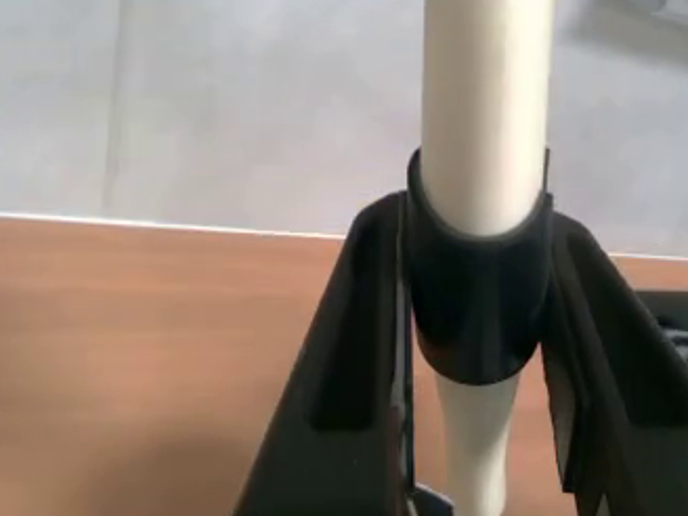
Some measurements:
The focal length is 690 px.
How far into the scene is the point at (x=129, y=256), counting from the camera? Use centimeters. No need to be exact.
68 cm
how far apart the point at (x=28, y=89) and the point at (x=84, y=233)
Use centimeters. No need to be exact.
14 cm
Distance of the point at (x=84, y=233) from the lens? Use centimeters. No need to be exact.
69 cm
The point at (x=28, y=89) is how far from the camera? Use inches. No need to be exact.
24 in
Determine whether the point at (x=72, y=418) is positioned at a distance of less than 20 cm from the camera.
no
